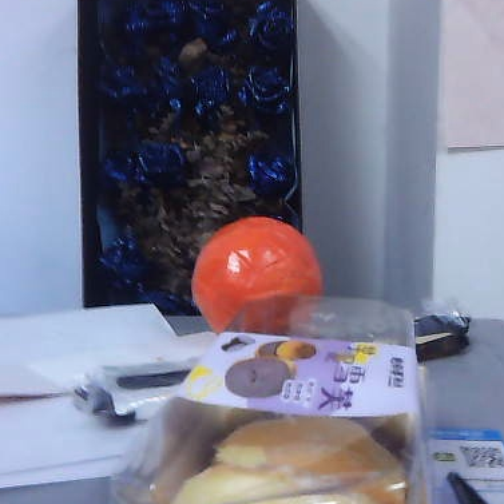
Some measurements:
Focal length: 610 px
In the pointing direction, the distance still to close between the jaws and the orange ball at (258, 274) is 21.1 centimeters.
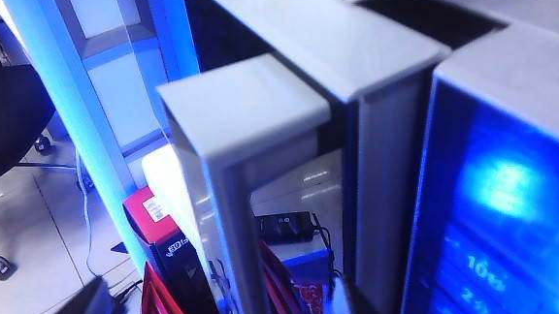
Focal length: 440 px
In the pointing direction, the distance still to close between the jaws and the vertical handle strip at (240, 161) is 2.2 centimeters.
